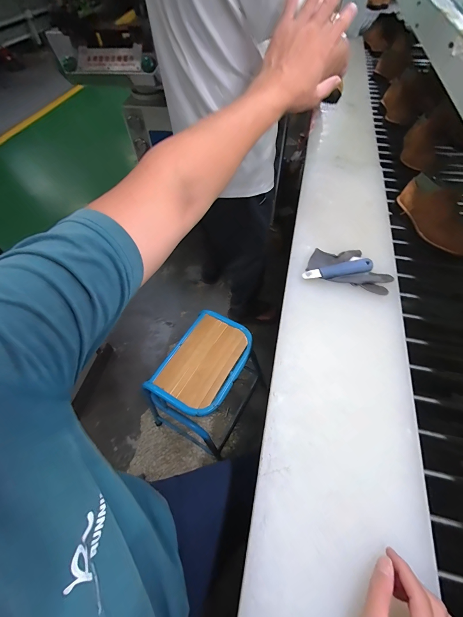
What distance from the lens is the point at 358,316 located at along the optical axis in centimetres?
55.7

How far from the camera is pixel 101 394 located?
1209mm

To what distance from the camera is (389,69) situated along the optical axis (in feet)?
4.351

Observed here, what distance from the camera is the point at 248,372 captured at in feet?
4.061

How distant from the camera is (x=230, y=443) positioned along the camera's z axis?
111.4 centimetres

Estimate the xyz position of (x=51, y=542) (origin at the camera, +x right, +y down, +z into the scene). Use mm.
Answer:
(-119, 154, 175)

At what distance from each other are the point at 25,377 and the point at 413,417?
0.537 m

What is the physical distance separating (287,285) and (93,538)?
517 mm

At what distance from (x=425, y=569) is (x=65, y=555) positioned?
1.424 feet

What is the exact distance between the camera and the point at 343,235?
0.697 m

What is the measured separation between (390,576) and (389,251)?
2.033 feet

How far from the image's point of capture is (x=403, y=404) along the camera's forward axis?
0.456 metres

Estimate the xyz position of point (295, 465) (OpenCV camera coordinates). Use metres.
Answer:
(0.099, 0.242, 0.410)

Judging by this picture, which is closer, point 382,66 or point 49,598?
point 49,598

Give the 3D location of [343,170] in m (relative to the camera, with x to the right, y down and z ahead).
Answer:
(0.362, -0.446, 0.859)

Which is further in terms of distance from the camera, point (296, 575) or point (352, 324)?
point (352, 324)

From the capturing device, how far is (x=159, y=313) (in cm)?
146.6

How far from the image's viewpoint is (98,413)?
116.4 cm

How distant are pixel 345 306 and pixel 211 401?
42.4 centimetres

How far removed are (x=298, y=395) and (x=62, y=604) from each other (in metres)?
0.375

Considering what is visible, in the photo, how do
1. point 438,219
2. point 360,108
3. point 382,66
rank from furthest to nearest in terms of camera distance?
point 382,66
point 360,108
point 438,219

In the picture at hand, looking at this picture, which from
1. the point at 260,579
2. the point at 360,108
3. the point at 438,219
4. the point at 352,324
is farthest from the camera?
the point at 360,108

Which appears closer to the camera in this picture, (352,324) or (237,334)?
(352,324)
